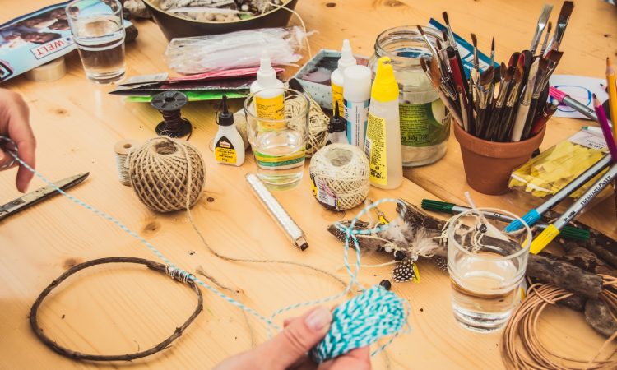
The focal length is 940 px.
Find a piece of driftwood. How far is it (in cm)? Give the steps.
Location: (535, 262)
Edges: (331, 225), (600, 284)
Apparent size = √((600 − 331)² + (284 − 225)²) = 275 px
True size ≈ 24.8 cm
Depth = focal length × true size / apparent size = 940 × 24.8 / 275 = 84.8 cm
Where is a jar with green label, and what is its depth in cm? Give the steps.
Location: (415, 94)
Edges: (398, 27), (431, 162)
Apparent size = √((431 − 398)² + (162 − 27)²) = 139 px
True size ≈ 14.6 cm
Depth = focal length × true size / apparent size = 940 × 14.6 / 139 = 98.7 cm
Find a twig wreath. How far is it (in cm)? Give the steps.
Location: (115, 358)
Edges: (30, 325), (201, 292)
Apparent size = √((201 − 30)² + (325 − 292)²) = 174 px
True size ≈ 15.8 cm
Depth = focal length × true size / apparent size = 940 × 15.8 / 174 = 85.4 cm
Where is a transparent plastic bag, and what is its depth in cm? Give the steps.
Location: (234, 50)
Edges: (165, 57), (305, 40)
Apparent size = √((305 − 165)² + (57 − 40)²) = 141 px
True size ≈ 17.4 cm
Depth = focal length × true size / apparent size = 940 × 17.4 / 141 = 116.0 cm
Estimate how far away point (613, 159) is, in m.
0.892
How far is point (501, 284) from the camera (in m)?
0.826
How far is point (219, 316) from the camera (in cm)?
85.9
